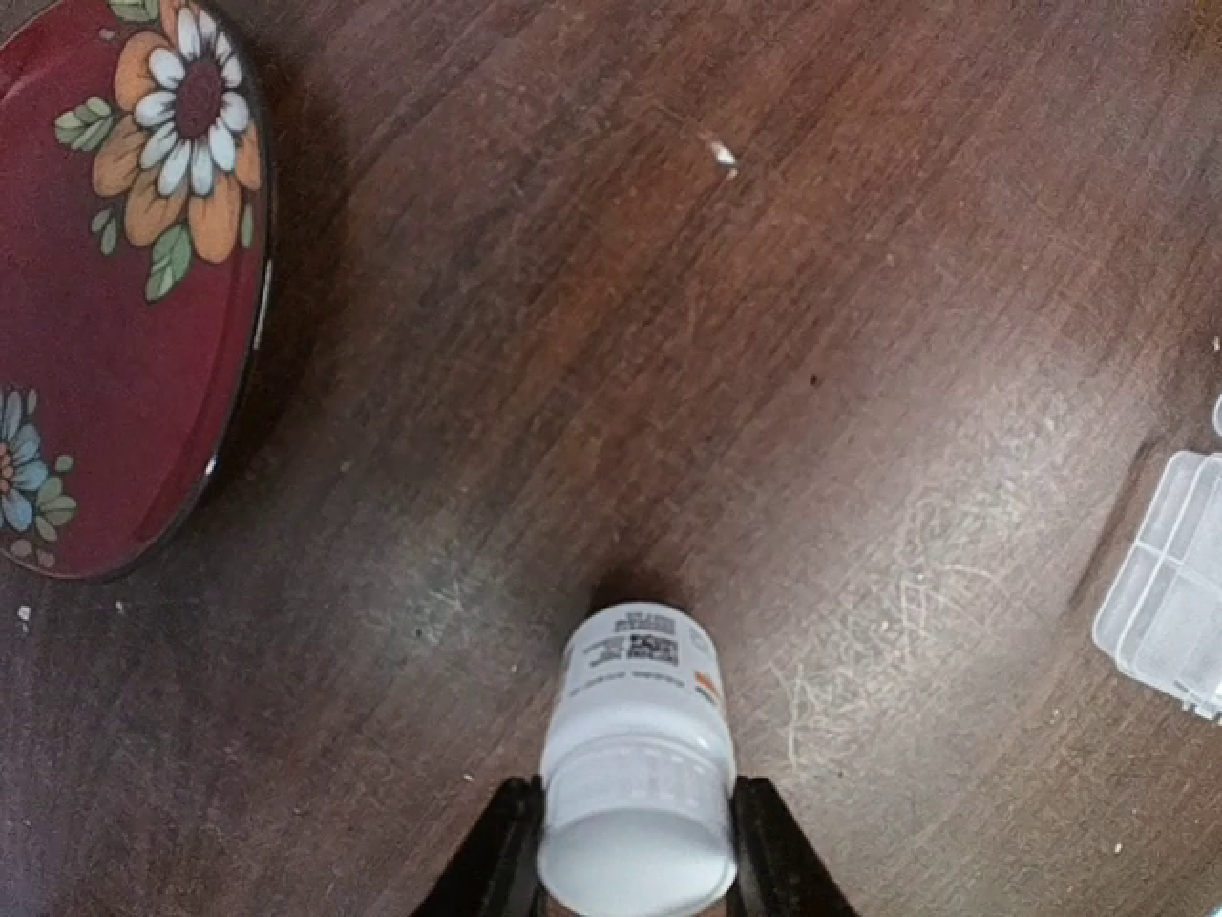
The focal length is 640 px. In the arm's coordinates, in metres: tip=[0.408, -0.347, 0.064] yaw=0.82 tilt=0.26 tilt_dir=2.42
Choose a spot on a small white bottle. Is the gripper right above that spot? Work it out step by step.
Small white bottle: pixel (638, 753)
Where the gripper would land: (635, 811)
Gap right in the picture: about 0.001 m
Gap up in the picture: about 0.016 m
Picture right, in the arm's axes = (cos(yaw), sin(yaw)) = (cos(0.82), sin(0.82)) = (0.682, 0.731)
Picture up, in the arm's axes = (-sin(yaw), cos(yaw)) = (-0.731, 0.682)
Move = gap right * picture right + gap up * picture up = 0.001 * (0.682, 0.731) + 0.016 * (-0.731, 0.682) = (-0.011, 0.012) m
Goal = tip + move = (0.408, -0.347) + (-0.011, 0.012) = (0.397, -0.335) m
Length of the move = sqrt((-0.011)^2 + 0.012^2) = 0.016 m
Lined up (within 0.02 m)? 0.016 < 0.02, so yes
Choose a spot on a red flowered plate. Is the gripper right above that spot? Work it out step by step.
Red flowered plate: pixel (134, 153)
Where the gripper would land: (635, 811)
Gap right in the picture: about -0.125 m
Gap up in the picture: about 0.128 m
Picture right, in the arm's axes = (cos(yaw), sin(yaw)) = (cos(0.82), sin(0.82)) = (0.682, 0.731)
Picture up, in the arm's axes = (-sin(yaw), cos(yaw)) = (-0.731, 0.682)
Move = gap right * picture right + gap up * picture up = -0.125 * (0.682, 0.731) + 0.128 * (-0.731, 0.682) = (-0.179, -0.004) m
Goal = tip + move = (0.408, -0.347) + (-0.179, -0.004) = (0.229, -0.351) m
Length of the move = sqrt((-0.179)^2 + (-0.004)^2) = 0.179 m
Lined up (within 0.02 m)? 0.179 >= 0.02, so no
